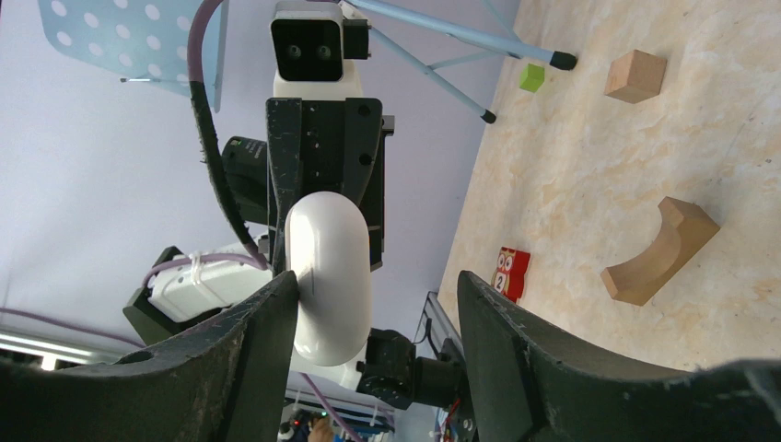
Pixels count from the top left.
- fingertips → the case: 20 mm
